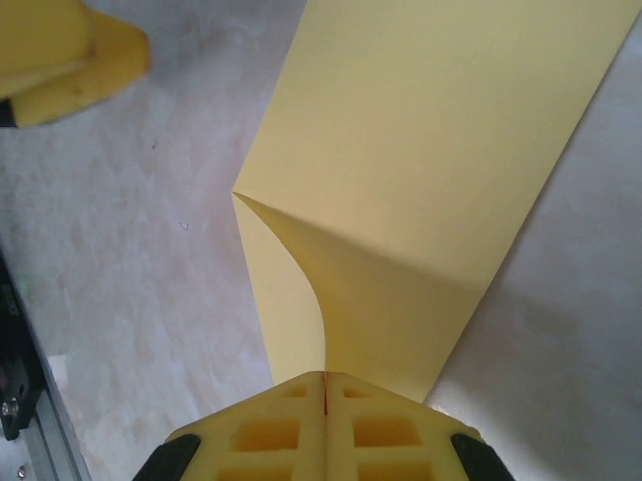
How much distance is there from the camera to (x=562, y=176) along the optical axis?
0.333 feet

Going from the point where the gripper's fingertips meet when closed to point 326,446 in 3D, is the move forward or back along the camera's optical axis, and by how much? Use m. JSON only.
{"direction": "back", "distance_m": 0.032}

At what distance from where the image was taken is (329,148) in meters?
0.147

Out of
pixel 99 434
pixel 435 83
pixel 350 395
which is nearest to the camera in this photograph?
pixel 350 395

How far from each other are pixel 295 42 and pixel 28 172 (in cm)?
31.7

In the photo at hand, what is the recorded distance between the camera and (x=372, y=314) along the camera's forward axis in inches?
5.13

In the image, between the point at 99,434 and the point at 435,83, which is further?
the point at 99,434

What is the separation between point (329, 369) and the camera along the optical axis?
13.8 cm

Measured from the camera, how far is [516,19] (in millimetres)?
111

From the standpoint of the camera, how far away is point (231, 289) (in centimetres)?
17.7

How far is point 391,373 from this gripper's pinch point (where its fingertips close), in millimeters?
39

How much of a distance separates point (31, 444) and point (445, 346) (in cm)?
34.5

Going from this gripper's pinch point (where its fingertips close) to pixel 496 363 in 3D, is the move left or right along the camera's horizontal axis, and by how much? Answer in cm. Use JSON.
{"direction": "right", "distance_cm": 4.8}

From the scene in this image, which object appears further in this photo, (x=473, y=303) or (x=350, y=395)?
(x=473, y=303)

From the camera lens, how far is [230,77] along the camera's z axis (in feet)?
0.613

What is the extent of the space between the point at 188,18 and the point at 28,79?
139 mm

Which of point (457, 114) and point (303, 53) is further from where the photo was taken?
point (303, 53)

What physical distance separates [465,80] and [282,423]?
0.353 ft

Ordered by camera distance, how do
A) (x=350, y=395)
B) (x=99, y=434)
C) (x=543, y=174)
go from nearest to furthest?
1. (x=350, y=395)
2. (x=543, y=174)
3. (x=99, y=434)

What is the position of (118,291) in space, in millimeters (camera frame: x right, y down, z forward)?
(-123, 28, 238)

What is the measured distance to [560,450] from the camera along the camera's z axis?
0.098m

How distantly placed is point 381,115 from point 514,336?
8.1 cm

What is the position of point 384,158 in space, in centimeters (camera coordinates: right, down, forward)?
(2.1, -2.9, 13.3)

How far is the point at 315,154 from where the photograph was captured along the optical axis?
0.496 ft

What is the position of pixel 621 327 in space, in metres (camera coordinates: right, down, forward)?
(0.071, 0.020, 0.092)

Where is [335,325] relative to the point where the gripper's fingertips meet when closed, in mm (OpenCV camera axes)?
(4, -7, 45)

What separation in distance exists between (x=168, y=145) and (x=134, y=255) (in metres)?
0.067
